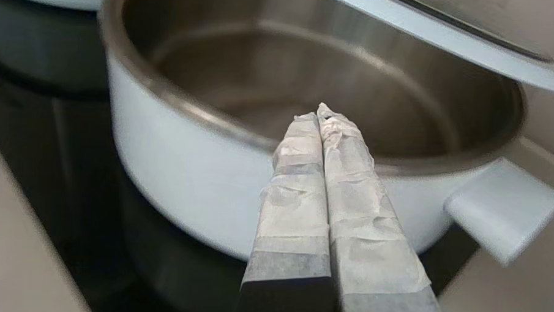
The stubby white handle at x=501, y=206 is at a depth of twenty-two centimetres.
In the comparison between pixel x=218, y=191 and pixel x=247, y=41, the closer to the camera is pixel x=218, y=191.
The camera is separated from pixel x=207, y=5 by thirty-nine centimetres.
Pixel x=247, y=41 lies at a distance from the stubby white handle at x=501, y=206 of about twenty-nine centimetres.
